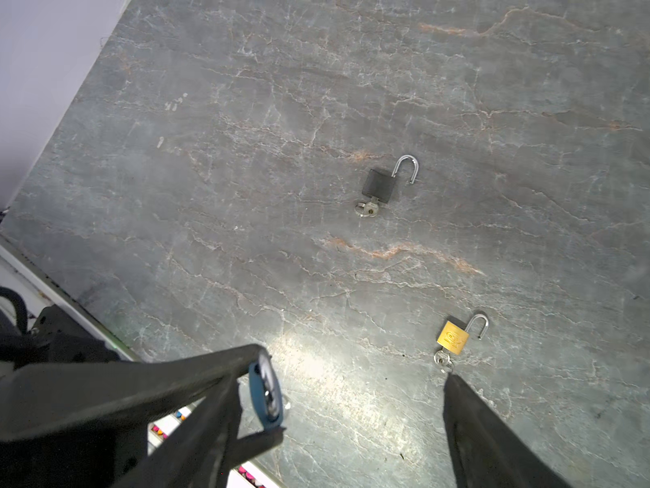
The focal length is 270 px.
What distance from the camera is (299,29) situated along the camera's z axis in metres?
0.354

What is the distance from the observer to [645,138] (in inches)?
10.33

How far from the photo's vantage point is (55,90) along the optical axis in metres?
0.428

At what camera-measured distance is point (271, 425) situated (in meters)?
0.106

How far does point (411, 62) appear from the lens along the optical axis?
12.56 inches

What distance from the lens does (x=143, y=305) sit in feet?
1.210

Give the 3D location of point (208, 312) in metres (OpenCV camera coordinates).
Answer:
(-0.142, 0.078, 0.349)

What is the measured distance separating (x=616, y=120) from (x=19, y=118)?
0.772 meters

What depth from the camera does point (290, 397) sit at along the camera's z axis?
319 millimetres

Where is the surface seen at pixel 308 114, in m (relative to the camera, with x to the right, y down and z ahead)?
(-0.019, -0.152, 0.341)

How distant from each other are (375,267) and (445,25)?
28.6 centimetres

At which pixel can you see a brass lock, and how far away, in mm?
(453, 336), 279 mm

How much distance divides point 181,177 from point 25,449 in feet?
1.079

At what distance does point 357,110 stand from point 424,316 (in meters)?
0.240

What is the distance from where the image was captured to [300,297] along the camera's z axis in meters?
0.325

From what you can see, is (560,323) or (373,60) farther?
(373,60)

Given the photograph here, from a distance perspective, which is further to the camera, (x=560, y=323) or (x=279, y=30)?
(x=279, y=30)

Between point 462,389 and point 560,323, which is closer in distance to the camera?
point 462,389
